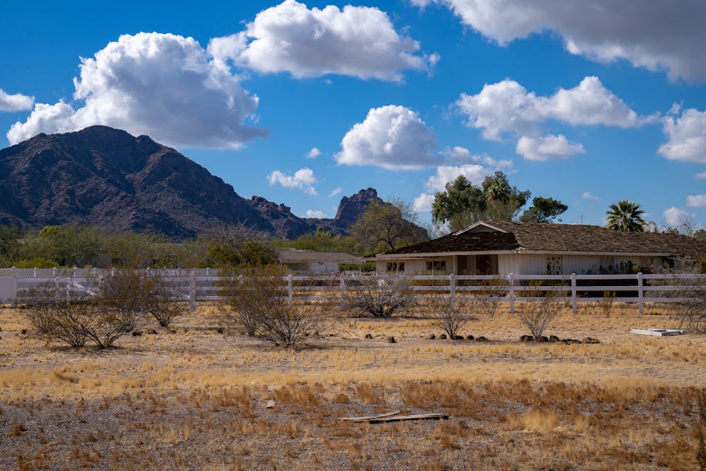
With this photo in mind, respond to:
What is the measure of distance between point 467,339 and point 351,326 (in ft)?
15.9

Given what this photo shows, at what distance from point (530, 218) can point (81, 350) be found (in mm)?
58155

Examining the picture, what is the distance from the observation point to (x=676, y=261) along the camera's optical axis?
31027 mm

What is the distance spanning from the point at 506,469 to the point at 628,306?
24.4 metres

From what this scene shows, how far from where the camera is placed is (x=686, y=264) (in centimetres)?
2347

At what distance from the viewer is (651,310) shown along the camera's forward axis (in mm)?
26942

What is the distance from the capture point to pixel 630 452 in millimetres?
7362

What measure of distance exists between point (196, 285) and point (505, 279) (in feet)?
43.2

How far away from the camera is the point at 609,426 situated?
27.9ft

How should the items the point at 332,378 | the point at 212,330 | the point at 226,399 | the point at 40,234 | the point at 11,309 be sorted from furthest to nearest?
the point at 40,234 > the point at 11,309 > the point at 212,330 > the point at 332,378 > the point at 226,399

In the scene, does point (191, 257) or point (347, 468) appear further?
point (191, 257)

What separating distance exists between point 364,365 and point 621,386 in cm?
498

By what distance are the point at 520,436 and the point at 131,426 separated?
456cm

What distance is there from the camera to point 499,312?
1030 inches

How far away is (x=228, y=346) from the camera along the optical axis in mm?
17546

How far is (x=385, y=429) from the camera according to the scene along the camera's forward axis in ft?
27.9

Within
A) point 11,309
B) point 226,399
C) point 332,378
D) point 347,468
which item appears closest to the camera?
point 347,468

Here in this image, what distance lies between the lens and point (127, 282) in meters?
20.1

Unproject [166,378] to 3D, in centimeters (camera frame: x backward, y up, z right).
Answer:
(-1237, -246, -321)

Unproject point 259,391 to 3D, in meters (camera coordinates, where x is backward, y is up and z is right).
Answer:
(-11.14, -2.41, -1.44)

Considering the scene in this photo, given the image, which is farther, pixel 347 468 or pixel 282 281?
pixel 282 281

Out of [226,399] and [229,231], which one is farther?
[229,231]

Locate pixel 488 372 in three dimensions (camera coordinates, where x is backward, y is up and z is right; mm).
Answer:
(-12866, -2424, 2396)
